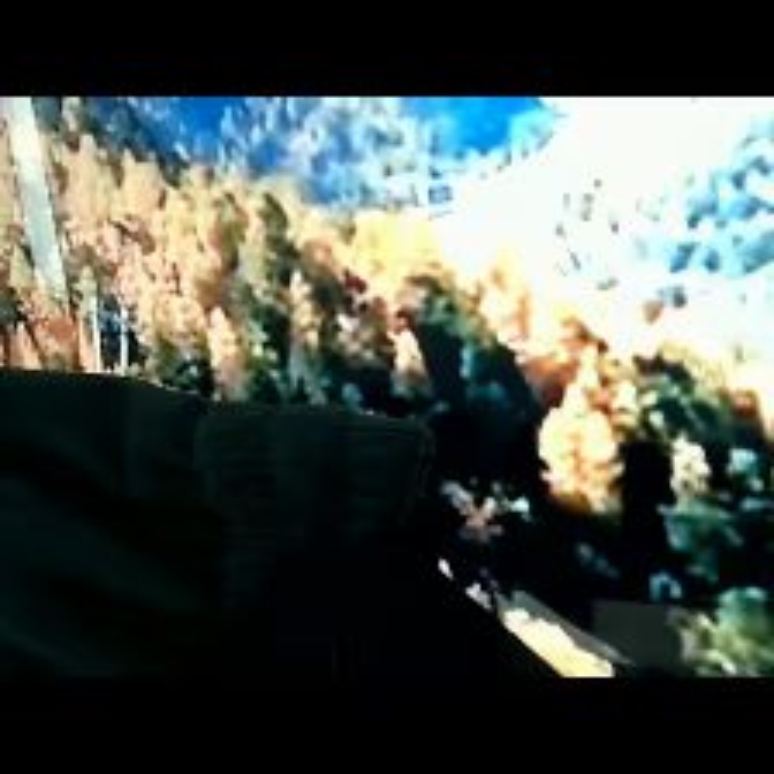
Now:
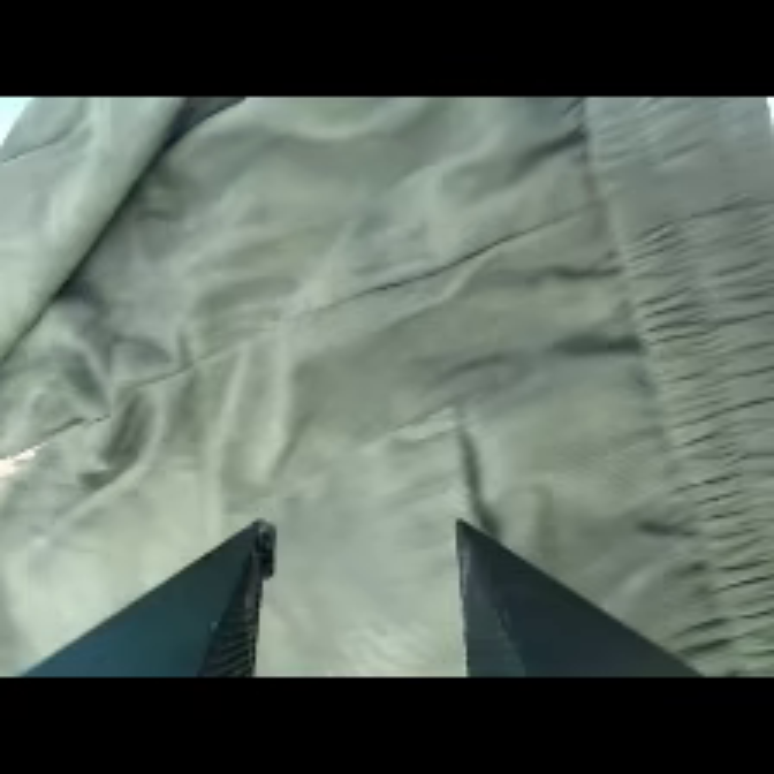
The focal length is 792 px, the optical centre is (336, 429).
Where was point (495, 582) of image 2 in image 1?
on the gripper
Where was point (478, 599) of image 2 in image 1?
on the gripper
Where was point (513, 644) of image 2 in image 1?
on the gripper
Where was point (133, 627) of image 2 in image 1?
on the gripper
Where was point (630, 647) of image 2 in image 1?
on the gripper
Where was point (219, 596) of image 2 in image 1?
on the gripper
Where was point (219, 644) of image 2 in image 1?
on the gripper
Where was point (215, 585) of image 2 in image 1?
on the gripper
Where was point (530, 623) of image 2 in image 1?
on the gripper
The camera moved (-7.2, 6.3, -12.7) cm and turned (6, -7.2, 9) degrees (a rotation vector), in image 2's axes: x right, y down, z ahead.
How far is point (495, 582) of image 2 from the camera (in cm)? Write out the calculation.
Match in image 1: it moves with the camera, so can't triangulate
Depth by eye ≈ 15.6 cm
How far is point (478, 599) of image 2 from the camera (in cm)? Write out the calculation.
Match in image 1: it moves with the camera, so can't triangulate
Depth by eye ≈ 16.7 cm
